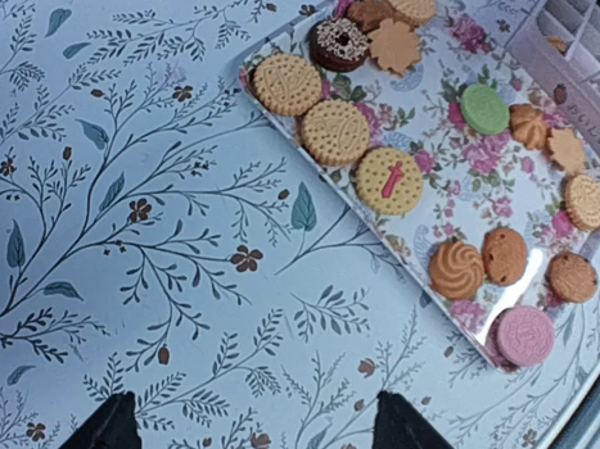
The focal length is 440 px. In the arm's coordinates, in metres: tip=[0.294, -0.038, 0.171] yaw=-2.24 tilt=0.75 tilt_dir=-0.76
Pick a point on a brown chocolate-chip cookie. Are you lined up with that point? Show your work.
Brown chocolate-chip cookie: at (573, 277)
Where the gripper would land, going straight down: (234, 360)
Gap right in the picture: about 0.252 m
Gap up in the picture: about 0.040 m
Picture right, in the arm's axes = (cos(yaw), sin(yaw)) = (cos(-2.24), sin(-2.24)) = (-0.620, -0.784)
Picture up, in the arm's axes = (-sin(yaw), cos(yaw)) = (0.784, -0.620)
Move = gap right * picture right + gap up * picture up = 0.252 * (-0.620, -0.784) + 0.040 * (0.784, -0.620) = (-0.125, -0.222) m
New position = tip + move = (0.294, -0.038) + (-0.125, -0.222) = (0.169, -0.260) m
Length of the move = sqrt((-0.125)^2 + (-0.222)^2) = 0.255 m
Lined up (within 0.02 m)? 0.255 >= 0.02, so no
